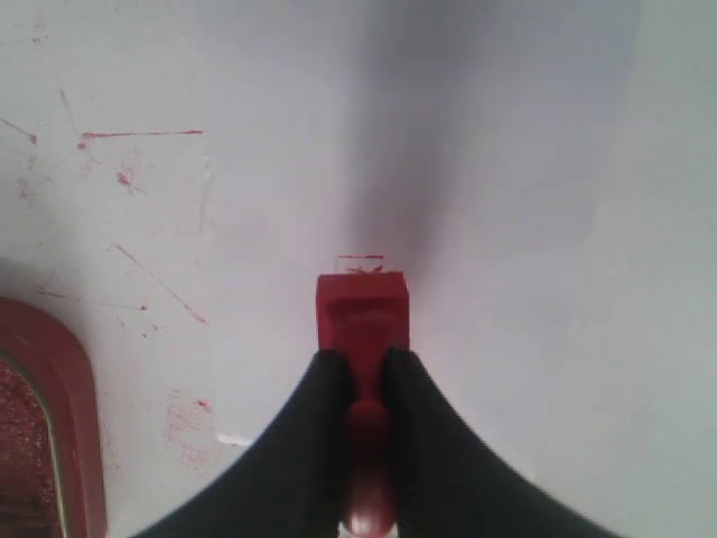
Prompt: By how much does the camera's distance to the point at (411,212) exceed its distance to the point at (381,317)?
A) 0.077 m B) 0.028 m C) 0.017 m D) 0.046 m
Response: B

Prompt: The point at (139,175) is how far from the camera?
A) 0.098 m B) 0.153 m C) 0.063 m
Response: B

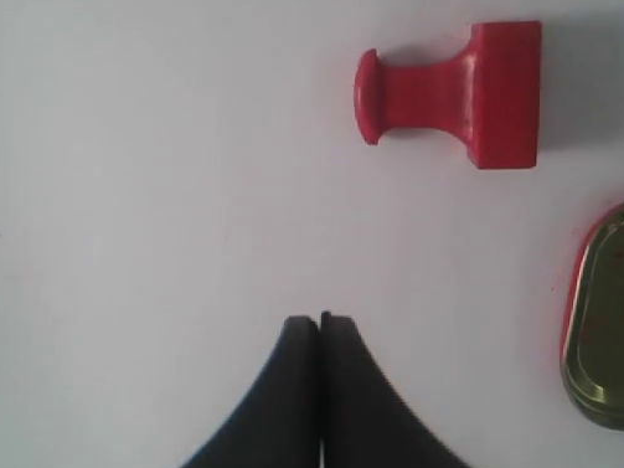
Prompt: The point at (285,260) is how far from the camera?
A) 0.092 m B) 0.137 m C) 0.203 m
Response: C

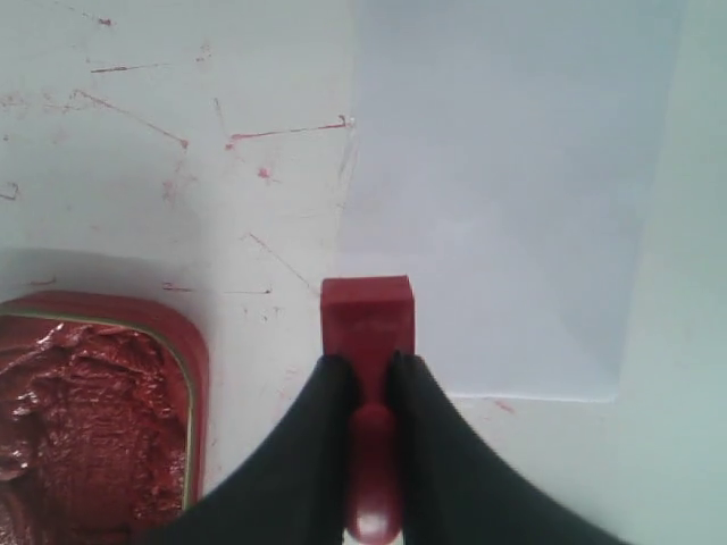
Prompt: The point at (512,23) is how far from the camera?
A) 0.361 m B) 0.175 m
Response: B

